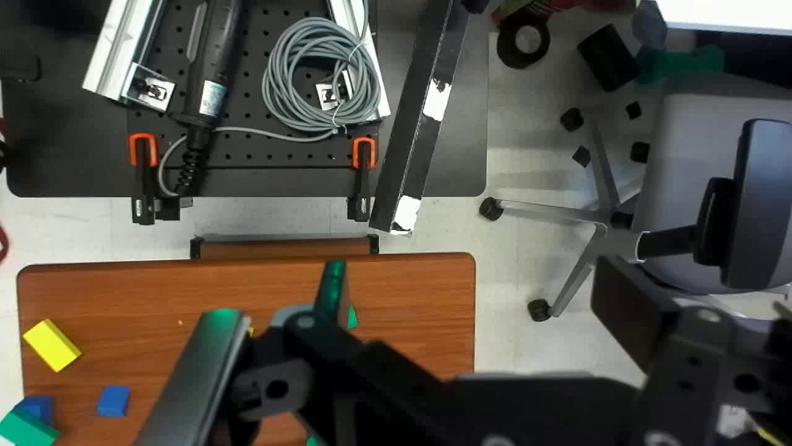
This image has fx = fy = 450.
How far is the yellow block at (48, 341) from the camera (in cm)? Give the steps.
Actual span ~ 6.1 cm
Edge pixels: (34, 326), (69, 363)
Apparent span = sqrt((69 - 34)**2 + (363 - 326)**2) = 51 px
Depth = focal length * actual span / apparent span = 450 * 6.1 / 51 = 53.8 cm
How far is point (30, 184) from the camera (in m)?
0.547
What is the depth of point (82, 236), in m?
1.235
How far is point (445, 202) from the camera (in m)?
1.400
